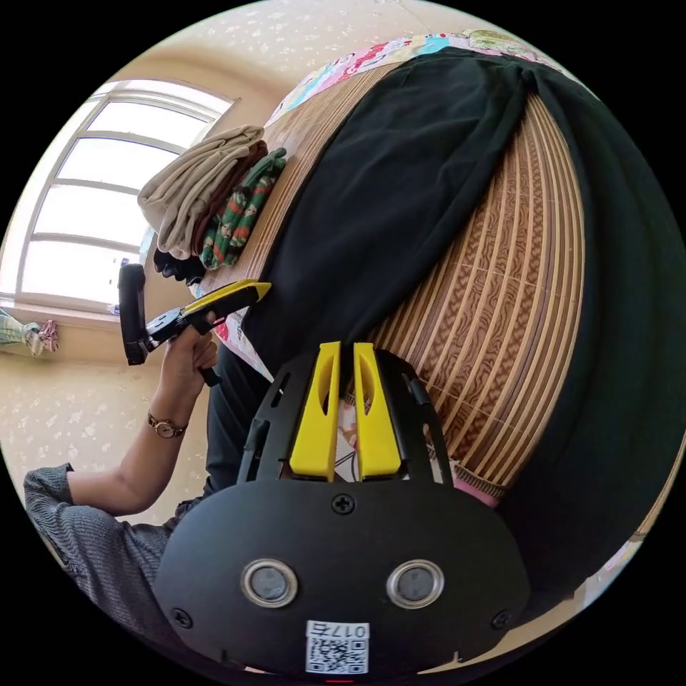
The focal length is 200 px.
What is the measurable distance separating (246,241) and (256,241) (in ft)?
0.18

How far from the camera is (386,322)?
0.16 m

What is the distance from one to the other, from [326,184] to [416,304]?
0.20m

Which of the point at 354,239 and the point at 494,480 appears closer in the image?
the point at 494,480

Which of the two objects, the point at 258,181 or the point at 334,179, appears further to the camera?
the point at 258,181

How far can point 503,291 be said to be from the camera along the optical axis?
103 millimetres

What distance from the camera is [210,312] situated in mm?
201

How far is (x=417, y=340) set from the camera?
13.9 centimetres

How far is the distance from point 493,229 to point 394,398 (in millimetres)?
141

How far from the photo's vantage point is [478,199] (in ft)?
0.36

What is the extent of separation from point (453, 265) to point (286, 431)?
0.15 m

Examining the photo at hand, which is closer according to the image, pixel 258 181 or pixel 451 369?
pixel 451 369

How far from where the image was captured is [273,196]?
303mm

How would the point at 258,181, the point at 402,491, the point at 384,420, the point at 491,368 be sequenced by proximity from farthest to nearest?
1. the point at 258,181
2. the point at 491,368
3. the point at 384,420
4. the point at 402,491

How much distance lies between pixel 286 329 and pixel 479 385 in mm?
193

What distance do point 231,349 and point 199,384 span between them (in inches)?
6.43

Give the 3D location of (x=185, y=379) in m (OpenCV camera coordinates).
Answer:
(-0.196, 0.035, 0.202)

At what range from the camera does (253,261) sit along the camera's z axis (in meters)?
0.30

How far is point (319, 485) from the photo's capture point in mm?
48

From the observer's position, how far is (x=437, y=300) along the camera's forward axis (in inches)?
5.17

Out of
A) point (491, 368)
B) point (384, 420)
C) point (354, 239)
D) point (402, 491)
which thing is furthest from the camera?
point (354, 239)

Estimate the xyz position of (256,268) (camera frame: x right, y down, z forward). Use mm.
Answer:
(-143, -135, 294)

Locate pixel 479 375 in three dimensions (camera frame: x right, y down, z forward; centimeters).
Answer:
(8.7, 1.6, 11.0)
